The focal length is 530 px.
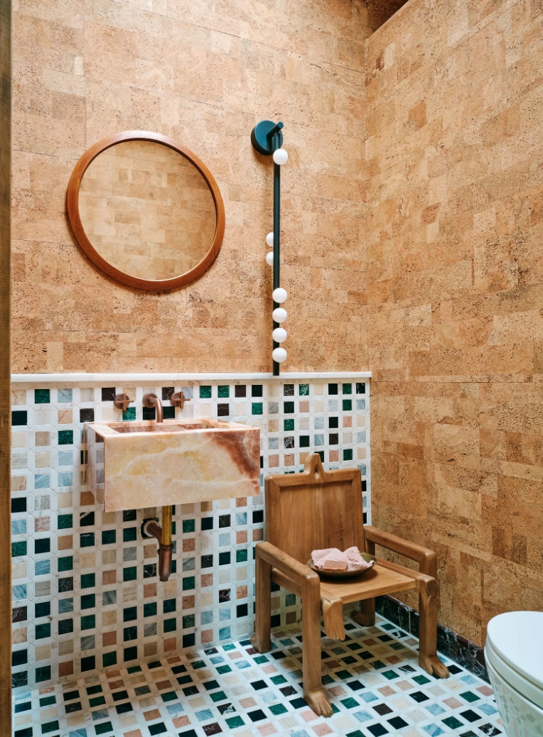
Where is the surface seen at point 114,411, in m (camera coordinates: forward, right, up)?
(1.84, -0.55, -0.15)

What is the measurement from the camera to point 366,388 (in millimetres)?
2322

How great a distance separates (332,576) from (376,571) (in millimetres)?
183

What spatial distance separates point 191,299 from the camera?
198 centimetres

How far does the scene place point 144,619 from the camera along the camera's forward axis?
1882 mm

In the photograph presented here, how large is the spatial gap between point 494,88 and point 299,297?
994 mm

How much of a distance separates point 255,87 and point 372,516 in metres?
1.87

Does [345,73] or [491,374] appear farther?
[345,73]

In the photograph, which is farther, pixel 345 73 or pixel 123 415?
pixel 345 73

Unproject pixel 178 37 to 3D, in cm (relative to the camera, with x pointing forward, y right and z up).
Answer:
(196, -35, 124)

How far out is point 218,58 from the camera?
2035mm

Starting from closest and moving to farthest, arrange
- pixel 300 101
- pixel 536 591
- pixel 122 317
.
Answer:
pixel 536 591 < pixel 122 317 < pixel 300 101

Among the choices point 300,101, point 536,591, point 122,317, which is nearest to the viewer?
point 536,591

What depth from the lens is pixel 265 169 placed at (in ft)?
6.99

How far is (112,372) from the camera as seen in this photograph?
184 centimetres

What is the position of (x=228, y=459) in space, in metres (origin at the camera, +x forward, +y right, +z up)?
(1.58, -0.13, -0.28)

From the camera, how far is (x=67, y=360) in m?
1.78

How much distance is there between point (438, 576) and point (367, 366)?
894 millimetres

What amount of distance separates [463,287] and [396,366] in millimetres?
450

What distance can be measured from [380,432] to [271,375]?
0.56 m

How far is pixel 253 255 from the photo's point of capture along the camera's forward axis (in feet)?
6.91

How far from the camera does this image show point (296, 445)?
2176 mm
